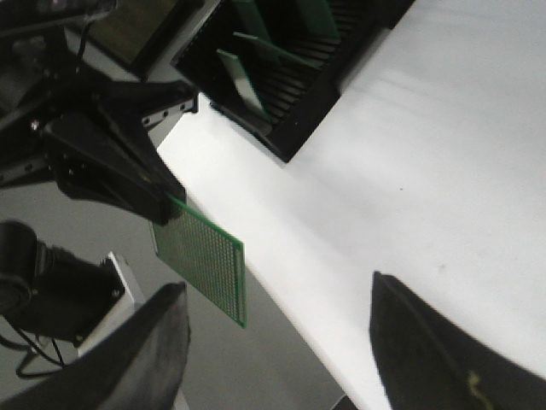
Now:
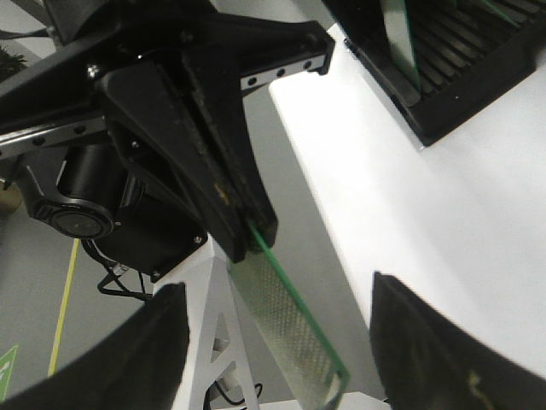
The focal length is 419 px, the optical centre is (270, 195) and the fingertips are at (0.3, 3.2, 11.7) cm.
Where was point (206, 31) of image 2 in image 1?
[108, 92]
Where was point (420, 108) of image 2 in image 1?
[273, 135]
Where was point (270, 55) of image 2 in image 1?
[155, 103]
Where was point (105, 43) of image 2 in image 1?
[41, 106]
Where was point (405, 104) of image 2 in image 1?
[263, 135]
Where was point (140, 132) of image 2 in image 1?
[78, 155]
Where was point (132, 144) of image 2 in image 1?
[69, 172]
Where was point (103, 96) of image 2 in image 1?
[48, 137]
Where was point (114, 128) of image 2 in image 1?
[54, 162]
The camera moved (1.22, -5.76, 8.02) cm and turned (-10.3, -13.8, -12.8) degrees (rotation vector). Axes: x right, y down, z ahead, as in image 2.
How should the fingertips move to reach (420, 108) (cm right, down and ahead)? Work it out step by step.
In image 1: (273, 135)
Lens distortion: small
Corrected for the turn = (273, 135) rotated by (10.3, 13.8, 12.8) degrees = (401, 66)
Shift in y = 66 - 108 = -42 px
Pixels from centre = 66 - 195 = -129 px
Depth = (focal length * move down - pixels from centre * move ahead) / shift = (419 * (-5.76) - (-129) * 8.02) / (-42) = (-2413.44 - (-1034.58)) / (-42) = -1378.86 / (-42) = 32.8 cm
Right of the camera = (x - centre x) * depth / focal length = (420 - 270) * 32.8 / 419 = 11.7 cm
Down from the camera = (y - centre y) * depth / focal length = (108 - 195) * 32.8 / 419 = -6.8 cm
From the fingertips = (right, down, depth) - fingertips = (11.7, -6.8, 32.8) - (0.3, 3.2, 11.7) = (11.4, -10.0, 21.1) cm
Is that point where the fingertips would close? no
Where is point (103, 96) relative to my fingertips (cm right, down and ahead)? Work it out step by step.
In image 1: (48, 137)
Lens distortion: small
Corrected for the turn = (48, 137) rotated by (10.3, 13.8, 12.8) degrees = (182, 31)
Shift in x = 182 - 103 = 79 px
Pixels from centre = 182 - 270 = -88 px
Depth = (focal length * move right - pixels from centre * move ahead) / shift = (419 * 1.22 - (-88) * 8.02) / 79 = (511.18 - (-705.76)) / 79 = 1216.94 / 79 = 15.4 cm
Right of the camera = (x - centre x) * depth / focal length = (103 - 270) * 15.4 / 419 = -6.1 cm
Down from the camera = (y - centre y) * depth / focal length = (96 - 195) * 15.4 / 419 = -3.6 cm
From the fingertips = (right, down, depth) - fingertips = (-6.1, -3.6, 15.4) - (0.3, 3.2, 11.7) = (-6.4, -6.8, 3.7) cm
Is that point where the fingertips would close? no
